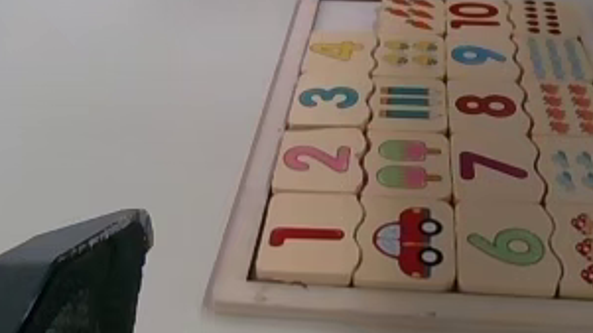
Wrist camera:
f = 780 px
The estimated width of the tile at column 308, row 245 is 2.7 cm.
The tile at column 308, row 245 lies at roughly 22.4 cm from the camera.
